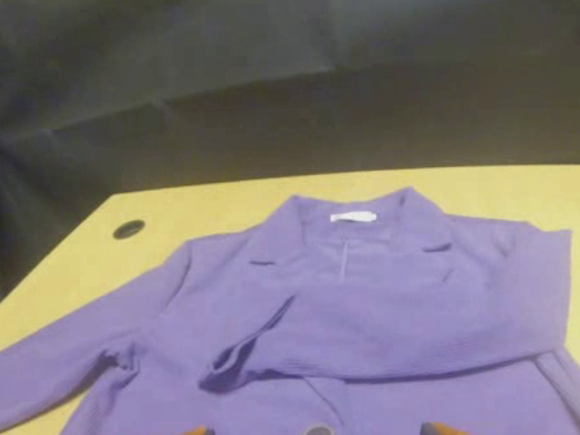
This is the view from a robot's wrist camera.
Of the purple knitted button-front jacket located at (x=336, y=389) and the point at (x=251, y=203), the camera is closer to the purple knitted button-front jacket located at (x=336, y=389).
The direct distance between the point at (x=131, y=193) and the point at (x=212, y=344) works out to 50.4 cm.
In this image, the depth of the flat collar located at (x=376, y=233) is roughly 45.9 cm.
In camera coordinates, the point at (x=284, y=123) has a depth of 60.7 cm.
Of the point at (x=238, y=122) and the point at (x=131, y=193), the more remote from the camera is the point at (x=131, y=193).
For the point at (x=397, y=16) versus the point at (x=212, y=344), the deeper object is the point at (x=397, y=16).
